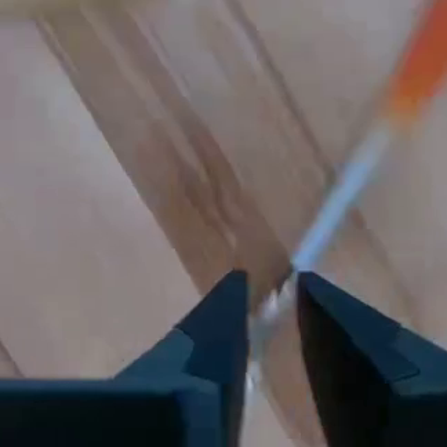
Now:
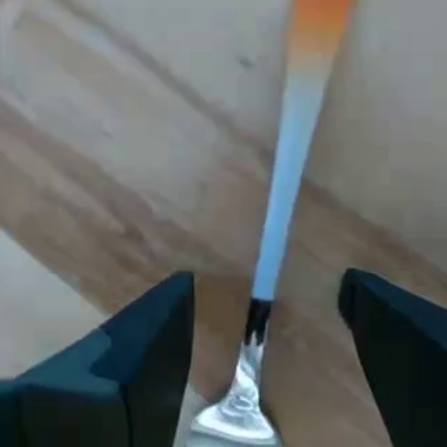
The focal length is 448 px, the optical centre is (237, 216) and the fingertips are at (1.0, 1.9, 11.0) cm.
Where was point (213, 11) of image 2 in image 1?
[335, 60]
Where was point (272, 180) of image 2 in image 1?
[327, 199]
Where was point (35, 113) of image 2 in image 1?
[175, 74]
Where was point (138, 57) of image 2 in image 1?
[270, 69]
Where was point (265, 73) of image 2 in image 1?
[352, 114]
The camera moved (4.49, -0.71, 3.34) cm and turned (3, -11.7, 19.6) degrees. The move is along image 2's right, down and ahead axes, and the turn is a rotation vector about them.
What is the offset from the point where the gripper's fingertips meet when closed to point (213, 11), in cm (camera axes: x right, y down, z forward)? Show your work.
In image 1: (335, 60)
Lens distortion: small
Without the rotation = (335, 60) rotated by (-3, 11.7, -19.6) degrees = (374, 37)
Parallax in x = 374 − 213 = 161 px
Pixels from centre = 374 − 237 = 137 px
Depth = (focal length × move right − pixels from centre × move ahead) ÷ parallax = (448 × 4.49 − 137 × 3.34) ÷ 161 = (2011.52 − 457.58) ÷ 161 = 1553.94 ÷ 161 = 9.7 cm
Right of the camera = (x − centre x) × depth ÷ focal length = (213 − 237) × 9.7 ÷ 448 = -0.5 cm
Down from the camera = (y − centre y) × depth ÷ focal length = (11 − 216) × 9.7 ÷ 448 = -4.4 cm
Offset = (right, down, depth) − fingertips = (-0.5, -4.4, 9.7) − (1.0, 1.9, 11.0) = (-1.5, -6.3, -1.3) cm
Between the fingers? no
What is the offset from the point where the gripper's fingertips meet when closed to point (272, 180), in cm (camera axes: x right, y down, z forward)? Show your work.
In image 1: (327, 199)
Lens distortion: small
Without the rotation = (327, 199) rotated by (-3, 11.7, -19.6) degrees = (418, 175)
Parallax in x = 418 − 272 = 146 px
Pixels from centre = 418 − 237 = 181 px
Depth = (focal length × move right − pixels from centre × move ahead) ÷ parallax = (448 × 4.49 − 181 × 3.34) ÷ 146 = (2011.52 − 604.54) ÷ 146 = 1406.98 ÷ 146 = 9.6 cm
Right of the camera = (x − centre x) × depth ÷ focal length = (272 − 237) × 9.6 ÷ 448 = 0.8 cm
Down from the camera = (y − centre y) × depth ÷ focal length = (180 − 216) × 9.6 ÷ 448 = -0.8 cm
Offset = (right, down, depth) − fingertips = (0.8, -0.8, 9.6) − (1.0, 1.9, 11.0) = (-0.2, -2.7, -1.4) cm
Between the fingers? no
